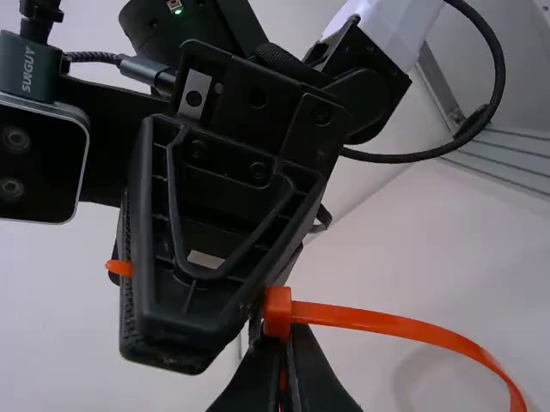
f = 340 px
Prompt: Point the gripper at the small orange stub at 278,309: going by the camera picture, up or down?
Response: up

Prompt: please estimate depth for the small orange stub at 278,309
Round it. Spell it out.
Response: three inches

